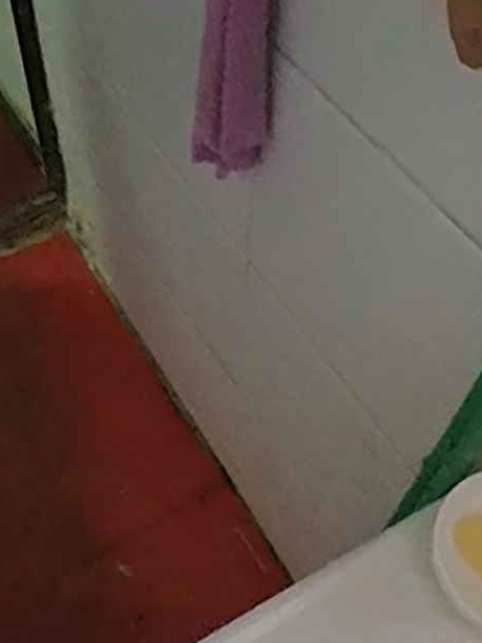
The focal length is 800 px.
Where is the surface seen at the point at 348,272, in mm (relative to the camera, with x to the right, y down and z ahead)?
(134, -60, 1045)

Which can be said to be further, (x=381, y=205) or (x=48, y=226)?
(x=48, y=226)

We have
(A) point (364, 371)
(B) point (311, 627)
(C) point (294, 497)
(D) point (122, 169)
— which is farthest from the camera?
(D) point (122, 169)

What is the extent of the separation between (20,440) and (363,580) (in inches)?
43.52

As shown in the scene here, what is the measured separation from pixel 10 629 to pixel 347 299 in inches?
34.37

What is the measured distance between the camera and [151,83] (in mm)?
1597

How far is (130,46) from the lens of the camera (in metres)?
1.527

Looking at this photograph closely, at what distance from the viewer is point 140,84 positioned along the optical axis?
1.590 m

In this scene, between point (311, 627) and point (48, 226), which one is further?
point (48, 226)

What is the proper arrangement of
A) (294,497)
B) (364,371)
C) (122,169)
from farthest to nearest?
(122,169)
(294,497)
(364,371)

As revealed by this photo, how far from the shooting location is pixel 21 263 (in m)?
1.637

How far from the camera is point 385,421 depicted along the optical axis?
1.111 metres

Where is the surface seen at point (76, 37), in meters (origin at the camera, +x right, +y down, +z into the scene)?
(-0.308, -0.524, 1.500)

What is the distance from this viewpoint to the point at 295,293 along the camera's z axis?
1.078m

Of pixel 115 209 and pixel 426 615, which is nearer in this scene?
pixel 426 615

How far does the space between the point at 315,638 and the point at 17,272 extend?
121.9cm

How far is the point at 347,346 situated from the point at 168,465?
0.517m

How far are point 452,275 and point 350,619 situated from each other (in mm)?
556

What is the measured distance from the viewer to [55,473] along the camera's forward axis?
1.518m

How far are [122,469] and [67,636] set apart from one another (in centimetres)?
31.5

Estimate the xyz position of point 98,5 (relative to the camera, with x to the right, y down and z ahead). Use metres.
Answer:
(-0.252, -0.547, 1.418)

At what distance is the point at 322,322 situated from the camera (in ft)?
3.575

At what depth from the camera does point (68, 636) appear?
4.439 ft
